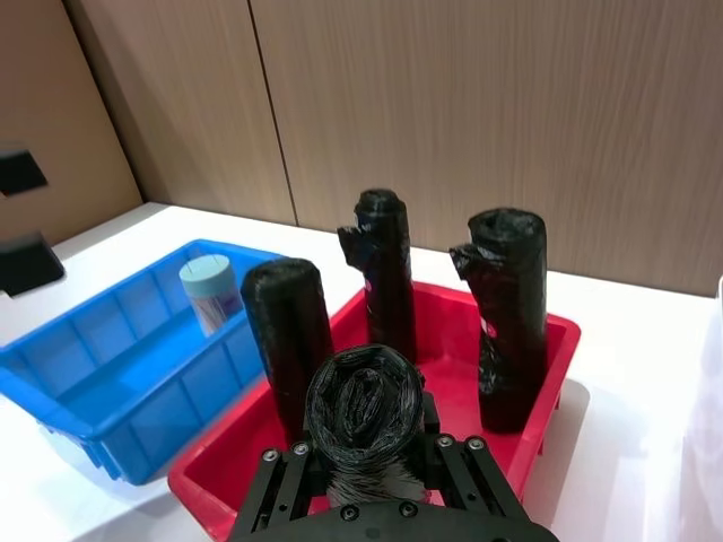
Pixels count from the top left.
- Guess how far the spot at x=221, y=218 is from the lens. Measure in meters. No need to be exact. Answer in JSON.
- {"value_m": 0.77}
- Camera-to-spot at x=522, y=401 range (meters)? No need to be exact. Answer in JSON.
- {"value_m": 0.31}
- Need the closer of the spot at x=435, y=68 and the spot at x=280, y=349 to the camera. Answer in JSON.
- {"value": "spot at x=280, y=349"}
- Distance of the spot at x=637, y=99 relative to the spot at x=79, y=369 (meters)? No need to be exact. Answer in JSON.
- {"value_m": 0.58}
- At what distance from the camera does the spot at x=79, y=369 appear (meters)? No need to be exact. Answer in JSON.
- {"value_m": 0.43}
- Give me the depth of the spot at x=637, y=99. Measure in meters. No need to be exact. Answer in JSON.
- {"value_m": 0.39}
- Estimate depth: the spot at x=87, y=50. Measure in meters. No need to be exact. Answer in JSON.
- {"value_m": 0.74}
